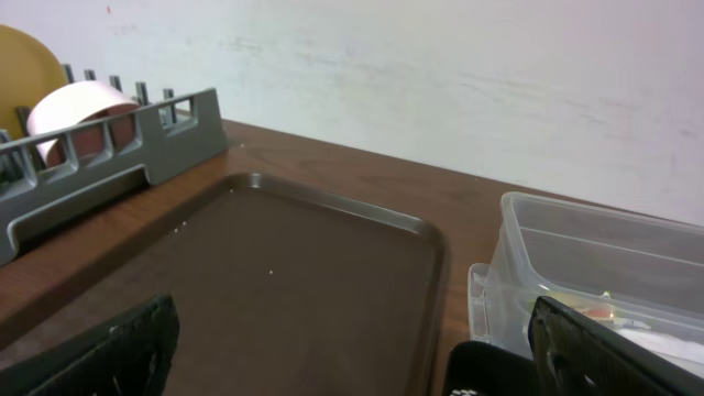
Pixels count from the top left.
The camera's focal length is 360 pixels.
What's the forward offset of the tray at (299, 270) from the fingertips along the tool axis? 0.216 m
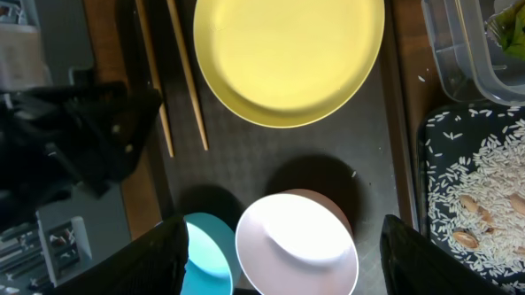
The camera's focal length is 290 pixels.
What's the forward offset of the tray at (476, 127) from the fingertips along the tool axis? 0.145 m
